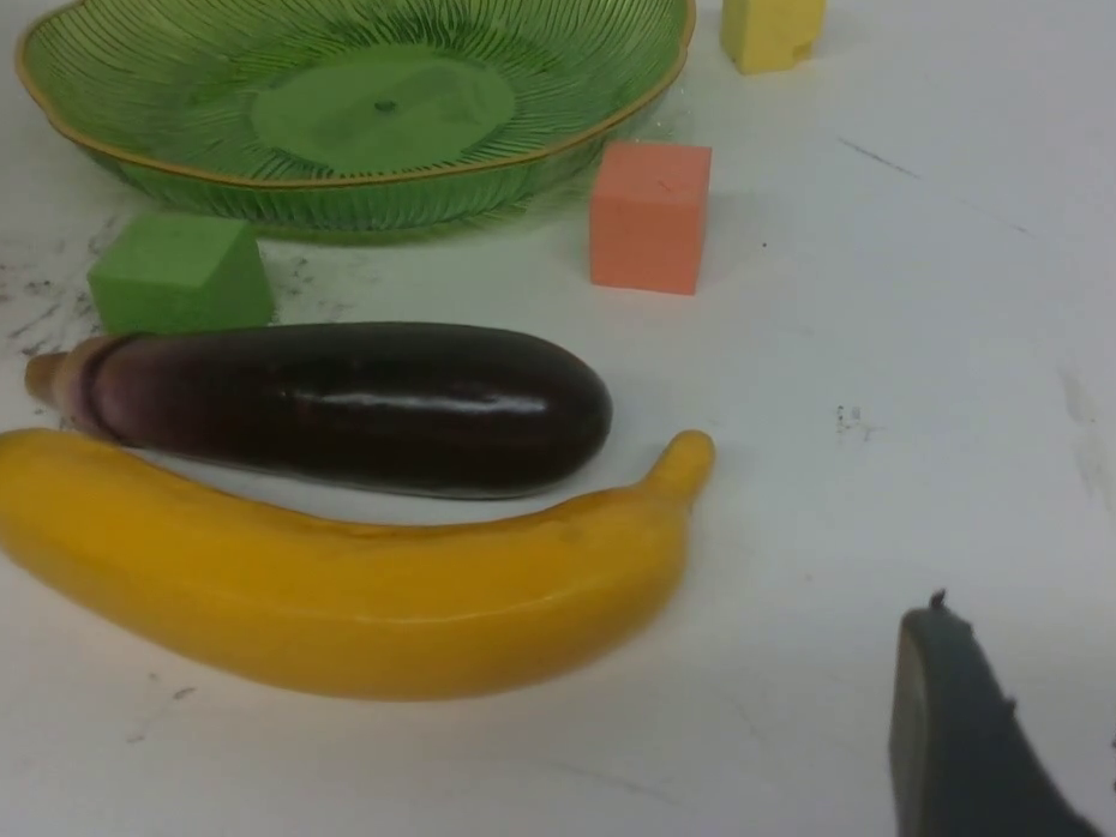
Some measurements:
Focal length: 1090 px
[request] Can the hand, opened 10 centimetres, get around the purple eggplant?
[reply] yep
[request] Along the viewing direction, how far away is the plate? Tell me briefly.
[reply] Roughly 44.7 centimetres from the viewpoint.
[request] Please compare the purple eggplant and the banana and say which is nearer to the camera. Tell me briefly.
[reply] The banana, it seems.
